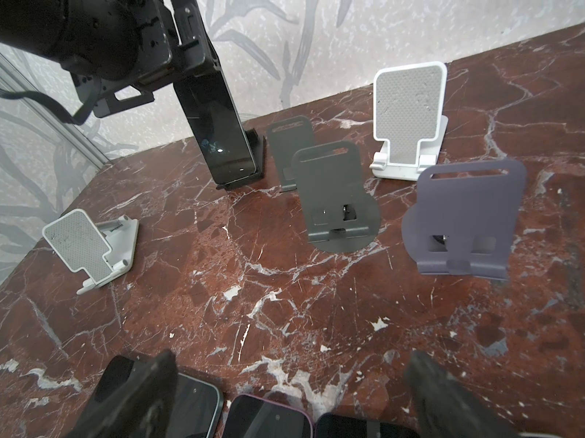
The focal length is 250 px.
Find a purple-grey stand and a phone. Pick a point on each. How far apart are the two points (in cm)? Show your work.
Purple-grey stand: at (459, 222), depth ≈ 17.9 cm
Phone: at (257, 418), depth ≈ 18.9 cm
Gap across the image ≈ 20.4 cm
Depth gap = 18.9 − 17.9 = 1.0 cm
Straight-line distance = √(gap across the image² + depth gap²) = √(20.4² + 1.0²) = 20.4 cm
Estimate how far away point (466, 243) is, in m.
0.186
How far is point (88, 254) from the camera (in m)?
0.343
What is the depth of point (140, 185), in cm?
53.1
